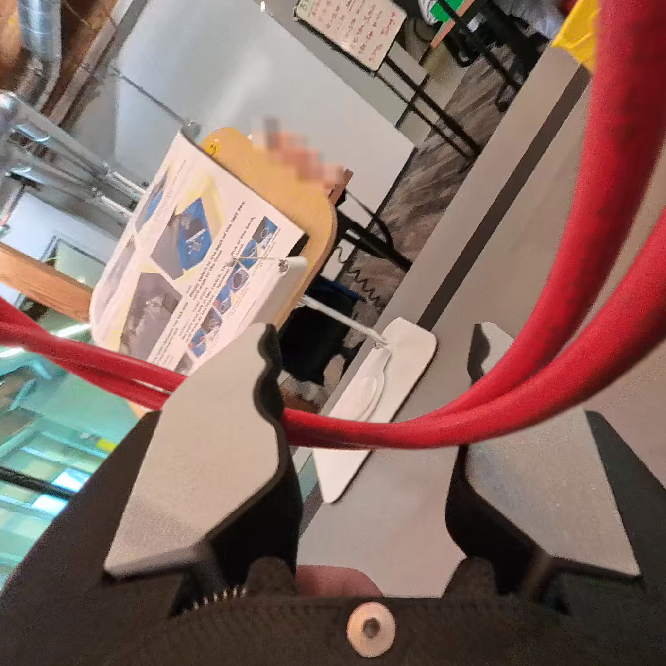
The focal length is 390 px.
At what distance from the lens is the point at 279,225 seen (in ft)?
1.330

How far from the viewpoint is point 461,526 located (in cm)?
6.8

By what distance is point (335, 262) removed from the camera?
4857 millimetres

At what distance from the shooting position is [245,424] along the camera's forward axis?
0.086 m

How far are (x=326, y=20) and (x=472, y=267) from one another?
1.370 m

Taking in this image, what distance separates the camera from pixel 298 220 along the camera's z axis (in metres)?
0.401

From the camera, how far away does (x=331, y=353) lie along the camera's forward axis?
2080 millimetres

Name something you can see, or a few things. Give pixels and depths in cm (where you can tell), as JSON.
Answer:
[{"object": "printed sheet", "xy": [191, 265], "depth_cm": 47.5}, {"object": "cords", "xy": [413, 435]}]

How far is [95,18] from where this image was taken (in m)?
3.650

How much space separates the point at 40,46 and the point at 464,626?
3.921 m

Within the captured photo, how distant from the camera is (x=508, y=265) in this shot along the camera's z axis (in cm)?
37.1

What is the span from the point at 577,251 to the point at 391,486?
1.118 feet

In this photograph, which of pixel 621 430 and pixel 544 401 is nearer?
pixel 544 401

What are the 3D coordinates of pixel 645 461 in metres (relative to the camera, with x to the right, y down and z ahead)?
(0.153, 0.063, 0.172)

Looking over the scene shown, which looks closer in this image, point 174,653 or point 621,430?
point 174,653

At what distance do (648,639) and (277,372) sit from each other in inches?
4.03

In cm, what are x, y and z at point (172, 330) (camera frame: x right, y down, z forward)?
(-18.3, -0.1, 47.9)
